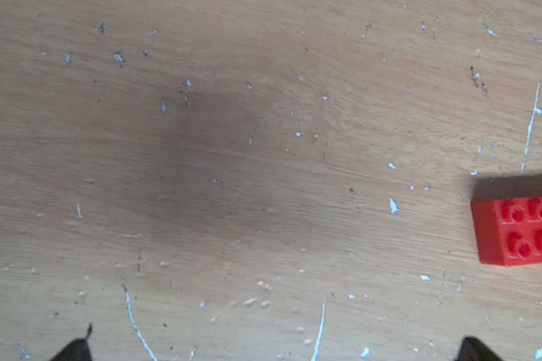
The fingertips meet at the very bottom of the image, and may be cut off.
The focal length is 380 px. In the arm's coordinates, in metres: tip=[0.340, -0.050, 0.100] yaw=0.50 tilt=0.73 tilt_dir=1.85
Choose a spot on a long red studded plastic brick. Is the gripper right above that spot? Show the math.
Long red studded plastic brick: pixel (532, 230)
Going straight down, the gripper lands at: (229, 301)
Gap right in the image ≈ 0.157 m
Gap up in the image ≈ 0.031 m
Image right, in the arm's axes = (cos(yaw), sin(yaw)) = (cos(0.50), sin(0.50)) = (0.878, 0.479)
Image up, in the arm's axes = (-sin(yaw), cos(yaw)) = (-0.479, 0.878)
Move = gap right × image right + gap up × image up = 0.157 × (0.878, 0.479) + 0.031 × (-0.479, 0.878) = (0.123, 0.102) m
Goal = tip + move = (0.340, -0.050) + (0.123, 0.102) = (0.463, 0.052) m
Distance to move = √(0.123² + 0.102²) = 0.160 m
Lined up (within 0.02 m)? 0.160 ≥ 0.02, so no
